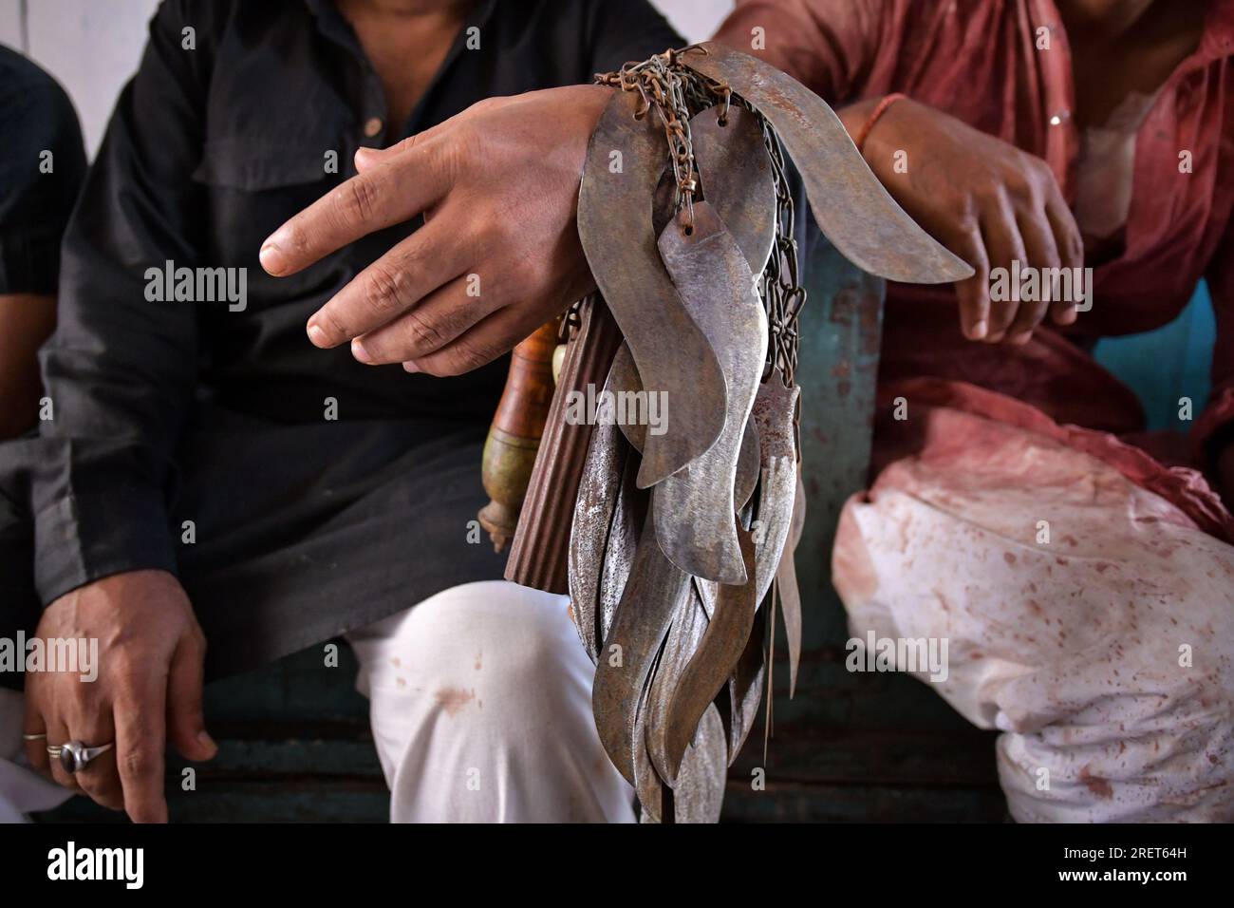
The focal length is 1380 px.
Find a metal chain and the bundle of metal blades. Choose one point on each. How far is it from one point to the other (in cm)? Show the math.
Metal chain: at (674, 116), depth ≈ 69.5 cm
Bundle of metal blades: at (716, 427), depth ≈ 66.1 cm
Offset in the image plane ≈ 15.9 cm
Depth offset = 69.5 - 66.1 = 3.4 cm
Total distance = √(offset in the image plane² + depth offset²) = √(15.9² + 3.4²) = 16.3 cm
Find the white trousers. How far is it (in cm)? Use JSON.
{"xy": [486, 711], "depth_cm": 85.9}
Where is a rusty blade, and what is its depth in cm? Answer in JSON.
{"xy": [648, 284], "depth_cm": 67.5}
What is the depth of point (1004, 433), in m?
1.07
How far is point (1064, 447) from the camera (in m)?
1.05
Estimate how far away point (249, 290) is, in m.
1.02
